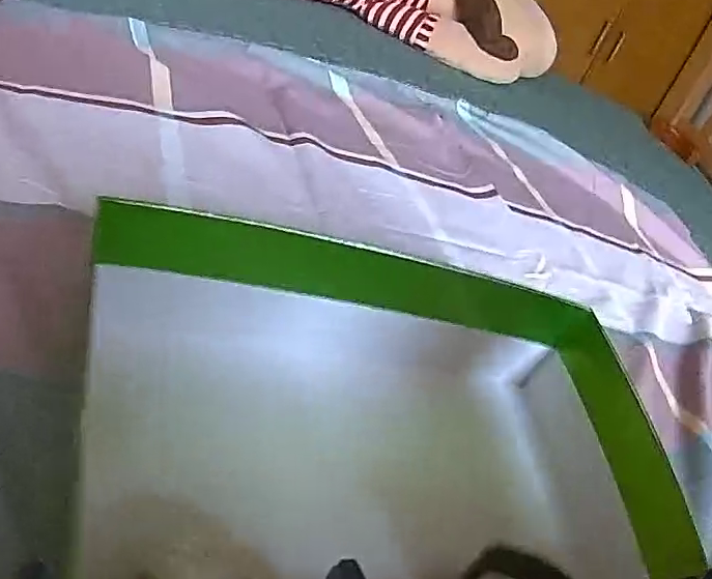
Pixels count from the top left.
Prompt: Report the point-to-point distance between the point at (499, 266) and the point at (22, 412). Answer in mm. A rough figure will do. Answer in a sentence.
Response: The direct distance between the point at (499, 266) and the point at (22, 412) works out to 376mm.

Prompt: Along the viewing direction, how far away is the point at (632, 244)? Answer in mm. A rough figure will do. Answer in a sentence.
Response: The distance between the lens and the point at (632, 244) is 724mm.

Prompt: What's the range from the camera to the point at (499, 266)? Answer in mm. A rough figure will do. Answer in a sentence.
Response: As far as I can tell, the point at (499, 266) is 502mm from the camera.

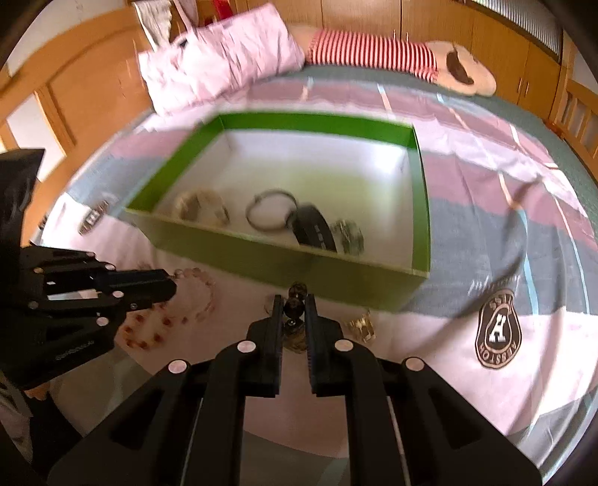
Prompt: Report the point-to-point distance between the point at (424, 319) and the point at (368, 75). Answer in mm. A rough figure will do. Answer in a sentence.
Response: The direct distance between the point at (424, 319) and the point at (368, 75) works out to 783mm.

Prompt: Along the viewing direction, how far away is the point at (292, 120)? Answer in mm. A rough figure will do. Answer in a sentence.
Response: The distance between the lens and the point at (292, 120) is 271mm.

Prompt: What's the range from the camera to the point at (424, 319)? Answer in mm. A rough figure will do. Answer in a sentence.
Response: As far as I can tell, the point at (424, 319) is 170mm from the camera.

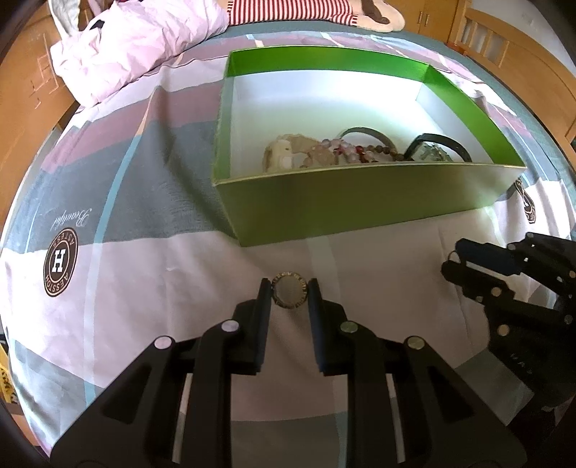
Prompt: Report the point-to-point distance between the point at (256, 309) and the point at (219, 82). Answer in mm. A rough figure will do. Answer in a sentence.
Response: The direct distance between the point at (256, 309) and the point at (219, 82) works out to 335mm.

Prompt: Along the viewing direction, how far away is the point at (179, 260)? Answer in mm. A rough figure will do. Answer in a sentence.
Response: The distance between the lens and the point at (179, 260) is 146mm.

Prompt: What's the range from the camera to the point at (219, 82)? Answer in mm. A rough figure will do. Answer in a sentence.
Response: As far as I can tell, the point at (219, 82) is 278mm from the camera.

